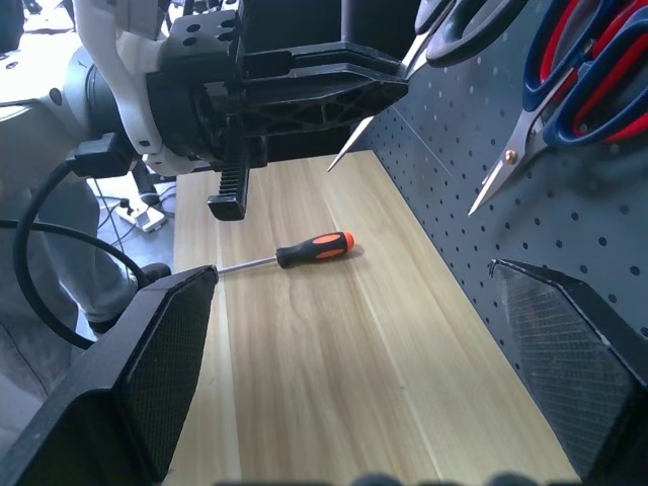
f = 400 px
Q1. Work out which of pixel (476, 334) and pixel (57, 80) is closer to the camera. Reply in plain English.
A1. Pixel (57, 80) is in front.

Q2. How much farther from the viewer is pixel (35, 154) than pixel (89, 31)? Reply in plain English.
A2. The gap is 0.057 m.

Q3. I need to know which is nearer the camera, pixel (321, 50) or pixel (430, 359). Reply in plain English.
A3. That would be pixel (321, 50).

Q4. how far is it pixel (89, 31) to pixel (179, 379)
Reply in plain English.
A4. Close to 0.121 m.

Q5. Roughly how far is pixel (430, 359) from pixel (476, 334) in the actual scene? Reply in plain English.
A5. About 0.053 m, straight-line.

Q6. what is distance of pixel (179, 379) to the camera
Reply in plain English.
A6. Close to 0.079 m.

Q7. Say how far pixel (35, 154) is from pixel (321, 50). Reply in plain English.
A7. That's roughly 0.144 m.

